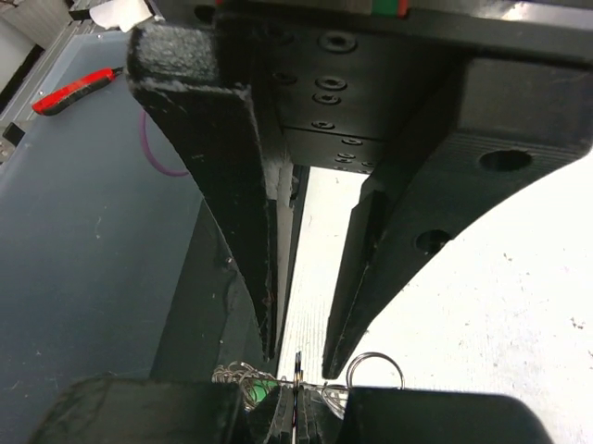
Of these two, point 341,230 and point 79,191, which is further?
point 79,191

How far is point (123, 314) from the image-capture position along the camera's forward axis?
37.5 centimetres

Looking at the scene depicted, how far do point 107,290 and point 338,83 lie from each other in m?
0.398

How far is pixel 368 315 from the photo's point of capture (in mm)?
108

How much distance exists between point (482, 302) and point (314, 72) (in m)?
0.313

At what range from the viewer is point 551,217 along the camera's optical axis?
33.1cm

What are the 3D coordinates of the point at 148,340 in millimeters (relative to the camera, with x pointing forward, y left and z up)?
(358, 144, -119)

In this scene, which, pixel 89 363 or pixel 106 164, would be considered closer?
pixel 89 363

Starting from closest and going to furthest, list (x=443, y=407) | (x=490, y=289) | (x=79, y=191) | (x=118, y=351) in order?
(x=443, y=407) < (x=490, y=289) < (x=118, y=351) < (x=79, y=191)

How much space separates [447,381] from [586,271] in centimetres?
15.2

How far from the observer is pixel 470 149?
55 mm

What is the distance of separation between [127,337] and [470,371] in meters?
0.319

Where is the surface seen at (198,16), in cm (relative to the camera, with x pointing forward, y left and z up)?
(5.3, 1.4, 3.0)

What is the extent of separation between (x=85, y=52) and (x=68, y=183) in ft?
0.703

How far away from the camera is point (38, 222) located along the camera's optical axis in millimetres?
439

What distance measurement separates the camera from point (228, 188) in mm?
78

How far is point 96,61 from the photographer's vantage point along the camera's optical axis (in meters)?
0.510

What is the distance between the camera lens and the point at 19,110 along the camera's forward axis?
0.512 metres

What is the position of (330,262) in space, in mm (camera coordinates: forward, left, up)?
(346, -34, -40)

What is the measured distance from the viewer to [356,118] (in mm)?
77

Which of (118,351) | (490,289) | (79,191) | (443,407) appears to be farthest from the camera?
(79,191)

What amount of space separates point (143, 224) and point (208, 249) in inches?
3.42

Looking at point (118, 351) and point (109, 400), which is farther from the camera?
point (118, 351)
